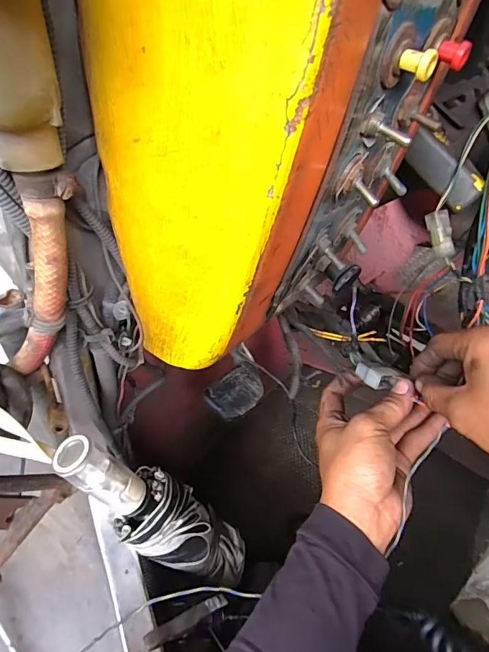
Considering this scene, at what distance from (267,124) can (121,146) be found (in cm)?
10.5

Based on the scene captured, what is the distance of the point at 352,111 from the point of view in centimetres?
19.5

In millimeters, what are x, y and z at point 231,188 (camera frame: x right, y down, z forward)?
(-6, -66, 198)

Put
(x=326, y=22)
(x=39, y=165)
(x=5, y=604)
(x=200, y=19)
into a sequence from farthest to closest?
(x=5, y=604), (x=39, y=165), (x=200, y=19), (x=326, y=22)

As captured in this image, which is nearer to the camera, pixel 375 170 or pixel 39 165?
pixel 39 165

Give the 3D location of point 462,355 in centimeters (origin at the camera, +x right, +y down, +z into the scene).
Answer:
(15.1, 2.1, 28.3)

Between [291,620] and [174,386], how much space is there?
0.500 metres

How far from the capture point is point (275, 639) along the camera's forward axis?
0.245m

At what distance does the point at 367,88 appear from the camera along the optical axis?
7.59 inches

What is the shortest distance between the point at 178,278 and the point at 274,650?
232 millimetres

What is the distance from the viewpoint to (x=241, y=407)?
1.818ft

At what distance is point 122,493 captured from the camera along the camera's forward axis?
1.049ft

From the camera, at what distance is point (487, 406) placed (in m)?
0.257

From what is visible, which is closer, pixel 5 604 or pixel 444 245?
pixel 444 245

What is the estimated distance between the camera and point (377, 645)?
495 millimetres

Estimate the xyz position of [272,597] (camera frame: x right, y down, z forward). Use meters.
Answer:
(0.018, 0.179, 0.266)

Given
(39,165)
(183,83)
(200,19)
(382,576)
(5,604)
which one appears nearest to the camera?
(200,19)

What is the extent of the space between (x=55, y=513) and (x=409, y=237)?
131.6 centimetres

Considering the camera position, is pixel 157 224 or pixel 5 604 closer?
pixel 157 224

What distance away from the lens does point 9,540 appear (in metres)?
0.405

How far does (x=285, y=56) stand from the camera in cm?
15.3

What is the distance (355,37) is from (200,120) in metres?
0.072

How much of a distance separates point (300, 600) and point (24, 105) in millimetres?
309
